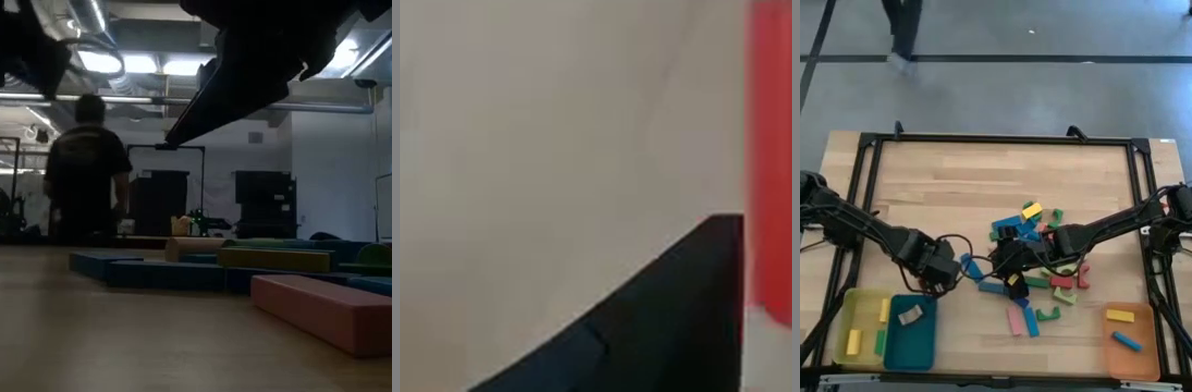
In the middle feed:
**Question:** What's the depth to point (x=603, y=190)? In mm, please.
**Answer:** 187 mm.

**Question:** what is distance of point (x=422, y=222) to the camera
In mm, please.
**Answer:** 201 mm.

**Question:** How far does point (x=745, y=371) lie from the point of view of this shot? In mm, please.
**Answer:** 197 mm.

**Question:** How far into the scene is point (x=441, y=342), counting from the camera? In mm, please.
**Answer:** 213 mm.

